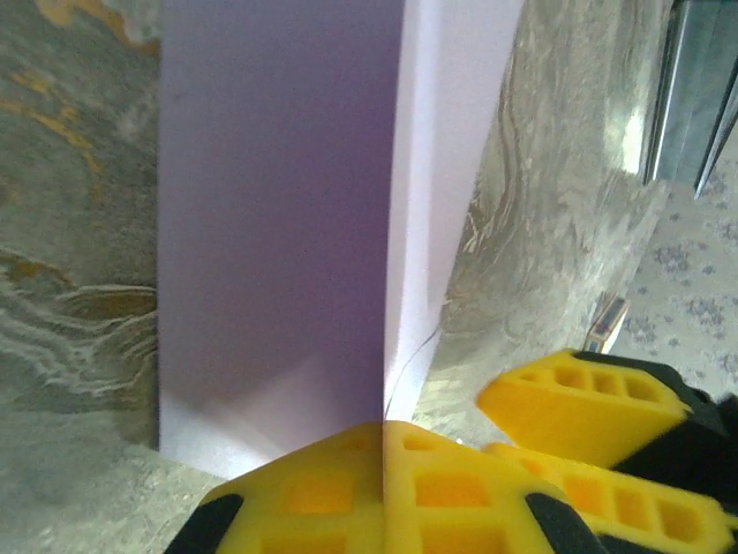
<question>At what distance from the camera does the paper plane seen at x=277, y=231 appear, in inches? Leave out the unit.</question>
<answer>3.2</answer>
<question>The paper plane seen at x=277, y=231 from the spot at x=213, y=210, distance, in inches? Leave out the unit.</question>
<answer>0.5</answer>
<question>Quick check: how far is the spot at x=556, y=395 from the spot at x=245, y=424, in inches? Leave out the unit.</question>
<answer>4.1</answer>
